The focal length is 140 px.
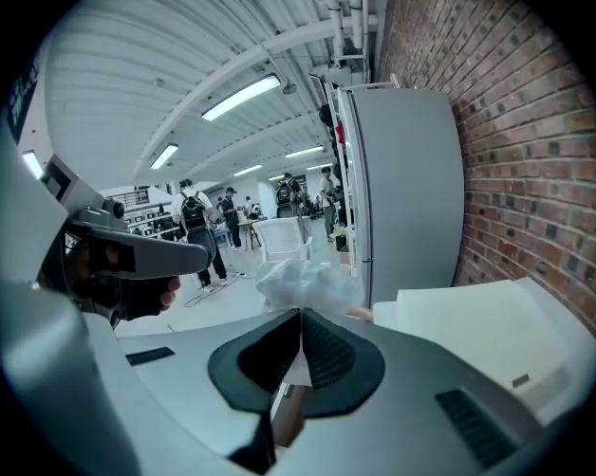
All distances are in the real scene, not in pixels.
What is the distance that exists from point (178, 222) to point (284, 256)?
1530mm

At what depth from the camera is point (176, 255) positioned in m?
0.098

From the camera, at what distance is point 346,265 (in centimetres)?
198.9

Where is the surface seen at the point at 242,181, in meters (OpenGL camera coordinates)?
(-1.633, 1.656, -3.905)

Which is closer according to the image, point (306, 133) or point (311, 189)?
point (306, 133)

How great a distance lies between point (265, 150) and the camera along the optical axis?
11.677ft

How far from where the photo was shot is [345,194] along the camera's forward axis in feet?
3.598

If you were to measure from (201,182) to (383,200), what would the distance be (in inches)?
199.12

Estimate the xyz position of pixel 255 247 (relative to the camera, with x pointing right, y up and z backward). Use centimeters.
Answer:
(-107.0, -22.8, -354.8)

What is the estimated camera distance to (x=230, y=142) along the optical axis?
3094mm

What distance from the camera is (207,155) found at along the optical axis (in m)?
3.372

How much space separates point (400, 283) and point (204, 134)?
3984 millimetres

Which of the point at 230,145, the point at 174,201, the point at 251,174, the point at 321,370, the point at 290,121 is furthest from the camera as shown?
the point at 251,174

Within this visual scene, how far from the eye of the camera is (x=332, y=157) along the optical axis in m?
3.673

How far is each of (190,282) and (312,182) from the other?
12.608 ft

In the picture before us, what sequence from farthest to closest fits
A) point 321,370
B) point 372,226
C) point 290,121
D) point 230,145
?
point 230,145, point 290,121, point 372,226, point 321,370

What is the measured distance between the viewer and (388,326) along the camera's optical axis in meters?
0.246

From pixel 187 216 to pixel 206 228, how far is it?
28.5 cm

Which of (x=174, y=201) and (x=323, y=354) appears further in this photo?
(x=174, y=201)

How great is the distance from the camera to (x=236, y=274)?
2224mm

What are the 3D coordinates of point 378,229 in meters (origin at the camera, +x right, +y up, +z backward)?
(0.374, 0.038, -0.614)

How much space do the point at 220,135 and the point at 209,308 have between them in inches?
136.70

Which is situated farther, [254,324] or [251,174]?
[251,174]
